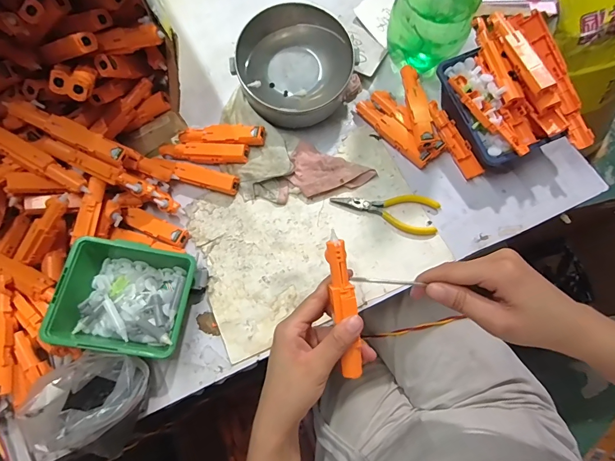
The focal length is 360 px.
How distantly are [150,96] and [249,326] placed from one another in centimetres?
30.8

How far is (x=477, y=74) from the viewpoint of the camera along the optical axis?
1.376 ft

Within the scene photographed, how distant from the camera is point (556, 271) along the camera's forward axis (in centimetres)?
104.6

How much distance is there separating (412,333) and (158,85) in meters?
0.467

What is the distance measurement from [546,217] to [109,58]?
0.528 metres

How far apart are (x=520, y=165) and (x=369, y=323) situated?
0.283 metres

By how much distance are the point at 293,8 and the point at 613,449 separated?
3.697 ft

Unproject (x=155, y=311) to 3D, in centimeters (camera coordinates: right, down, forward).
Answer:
(-16.4, 8.8, 39.0)

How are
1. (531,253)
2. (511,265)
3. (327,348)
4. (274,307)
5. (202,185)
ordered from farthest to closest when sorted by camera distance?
(531,253) > (202,185) > (274,307) > (327,348) > (511,265)

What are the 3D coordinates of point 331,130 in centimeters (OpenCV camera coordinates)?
(3.2, -13.5, 48.4)

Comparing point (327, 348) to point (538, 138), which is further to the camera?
point (538, 138)

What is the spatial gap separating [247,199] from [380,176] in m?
0.172

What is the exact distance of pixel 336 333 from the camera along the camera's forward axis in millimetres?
296

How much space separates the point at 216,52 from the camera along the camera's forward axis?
0.540 meters

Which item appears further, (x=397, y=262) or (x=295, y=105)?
(x=295, y=105)

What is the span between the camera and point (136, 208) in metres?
0.440

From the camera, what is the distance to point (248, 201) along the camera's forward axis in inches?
17.96

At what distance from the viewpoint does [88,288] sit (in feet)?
1.284

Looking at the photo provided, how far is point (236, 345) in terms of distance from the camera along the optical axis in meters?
0.396

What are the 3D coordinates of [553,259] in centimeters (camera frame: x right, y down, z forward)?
(71.7, 8.3, 104.9)

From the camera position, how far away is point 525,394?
44.6 cm

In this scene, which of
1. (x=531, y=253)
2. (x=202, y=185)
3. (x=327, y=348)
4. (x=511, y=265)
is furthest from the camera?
(x=531, y=253)
